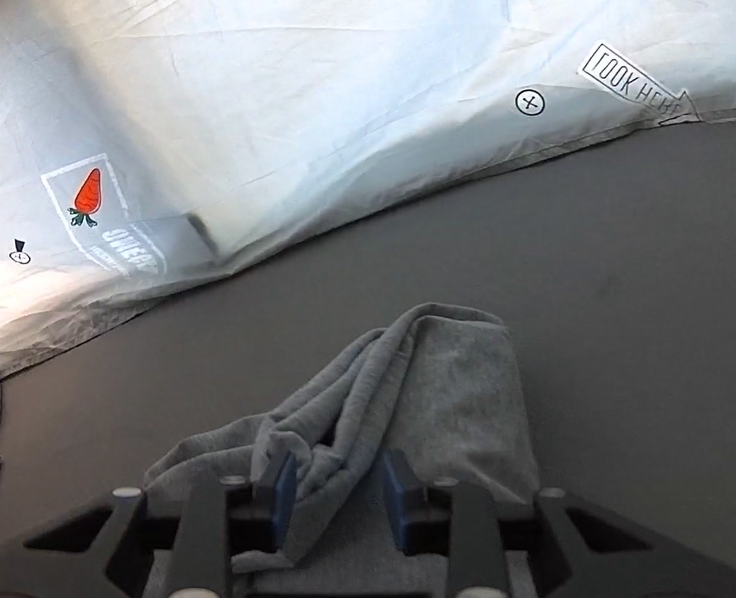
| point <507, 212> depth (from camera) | 44.6 cm |
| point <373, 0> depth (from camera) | 36.7 cm |
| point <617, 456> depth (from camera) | 25.0 cm |
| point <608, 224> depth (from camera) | 38.5 cm |
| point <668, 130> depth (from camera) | 43.3 cm |
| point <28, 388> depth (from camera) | 59.6 cm |
